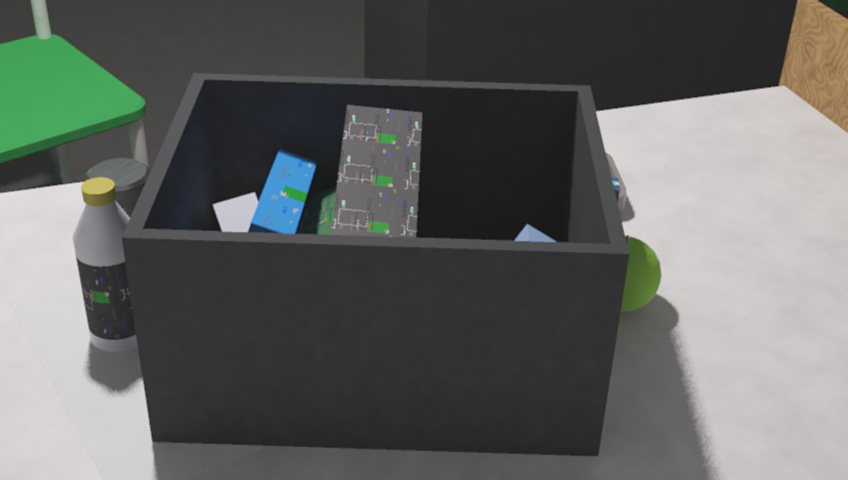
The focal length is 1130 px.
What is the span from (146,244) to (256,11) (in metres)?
2.85

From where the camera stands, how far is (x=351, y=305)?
92.0 cm

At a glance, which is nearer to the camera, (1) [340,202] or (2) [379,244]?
(2) [379,244]

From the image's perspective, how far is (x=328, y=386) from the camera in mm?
969

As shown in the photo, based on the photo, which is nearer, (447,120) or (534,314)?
(534,314)

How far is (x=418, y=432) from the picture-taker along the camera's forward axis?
1.00 metres

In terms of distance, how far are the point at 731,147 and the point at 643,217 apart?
0.756 ft

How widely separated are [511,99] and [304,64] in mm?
2249

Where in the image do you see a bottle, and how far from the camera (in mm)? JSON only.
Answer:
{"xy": [104, 267], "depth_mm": 1056}

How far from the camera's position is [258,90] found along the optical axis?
1131 millimetres

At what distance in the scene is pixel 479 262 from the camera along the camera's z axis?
0.89m

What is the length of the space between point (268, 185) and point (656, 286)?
16.12 inches

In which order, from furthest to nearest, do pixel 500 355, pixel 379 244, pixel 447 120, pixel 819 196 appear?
pixel 819 196 > pixel 447 120 > pixel 500 355 > pixel 379 244

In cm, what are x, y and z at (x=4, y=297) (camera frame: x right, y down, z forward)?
(-44.0, 6.0, 118.2)

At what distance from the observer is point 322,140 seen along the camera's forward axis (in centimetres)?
116.1

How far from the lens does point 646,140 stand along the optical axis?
1505 millimetres

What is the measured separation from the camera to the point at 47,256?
124.6 cm

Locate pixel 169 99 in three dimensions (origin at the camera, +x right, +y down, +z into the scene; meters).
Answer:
(-0.699, -0.386, 3.096)
